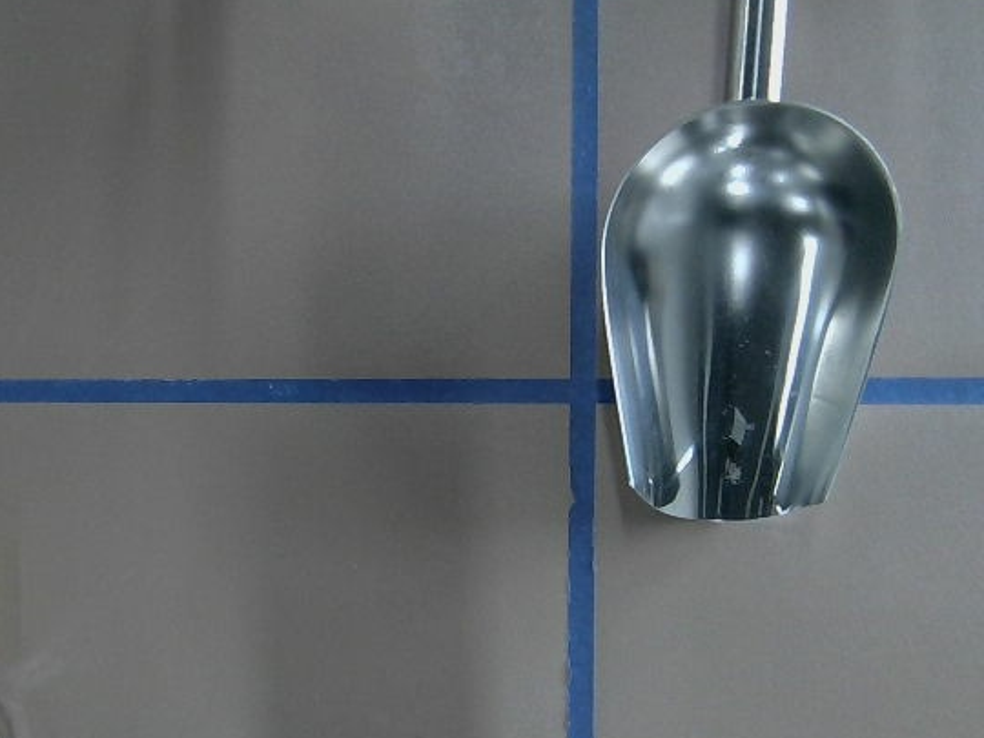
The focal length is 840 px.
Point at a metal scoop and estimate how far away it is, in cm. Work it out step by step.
Pixel: (748, 307)
Endpoints: (603, 226), (892, 274)
Size in pixels = sqrt((892 - 603)^2 + (274 - 226)^2) = 293 px
Real size: about 9.8 cm
Depth = focal length * real size / size in pixels = 840 * 9.8 / 293 = 28.1 cm
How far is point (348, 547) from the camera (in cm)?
34.5
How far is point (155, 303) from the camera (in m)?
0.360
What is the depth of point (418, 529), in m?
0.341
